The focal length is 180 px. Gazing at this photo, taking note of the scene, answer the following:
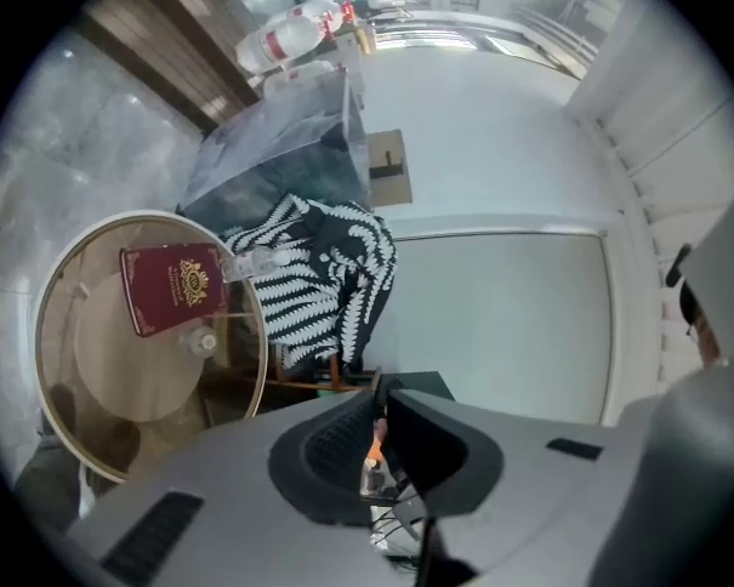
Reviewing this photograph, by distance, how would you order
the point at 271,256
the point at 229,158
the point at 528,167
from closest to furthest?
1. the point at 271,256
2. the point at 229,158
3. the point at 528,167

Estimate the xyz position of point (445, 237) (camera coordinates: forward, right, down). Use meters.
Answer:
(1.063, 0.494, -0.359)

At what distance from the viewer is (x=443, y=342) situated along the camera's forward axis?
3.255 feet

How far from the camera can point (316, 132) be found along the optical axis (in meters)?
0.422

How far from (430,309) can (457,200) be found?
2.090ft

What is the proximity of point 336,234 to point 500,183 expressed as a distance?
100.3 centimetres

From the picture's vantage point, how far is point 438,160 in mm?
893

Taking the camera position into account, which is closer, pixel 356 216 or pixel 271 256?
pixel 271 256

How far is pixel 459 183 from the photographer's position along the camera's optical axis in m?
0.861

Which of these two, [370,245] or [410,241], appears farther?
[410,241]

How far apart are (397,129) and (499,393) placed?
6.015 ft

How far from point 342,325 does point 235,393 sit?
1.989 feet

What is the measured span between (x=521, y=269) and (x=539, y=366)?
0.644m

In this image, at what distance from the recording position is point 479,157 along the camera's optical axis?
84.1 centimetres

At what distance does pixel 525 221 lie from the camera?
848 millimetres

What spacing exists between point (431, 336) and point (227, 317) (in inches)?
40.78

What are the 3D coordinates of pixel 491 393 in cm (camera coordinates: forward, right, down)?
(89.5, 76.4, 62.0)

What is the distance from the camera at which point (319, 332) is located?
594 millimetres

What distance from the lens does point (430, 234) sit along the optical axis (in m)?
1.071

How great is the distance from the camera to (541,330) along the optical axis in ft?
2.818

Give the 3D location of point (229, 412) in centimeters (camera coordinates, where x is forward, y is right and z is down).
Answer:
(60.5, -60.2, 51.4)

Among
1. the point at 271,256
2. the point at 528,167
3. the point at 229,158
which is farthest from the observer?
the point at 528,167

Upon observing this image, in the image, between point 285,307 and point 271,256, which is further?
point 285,307
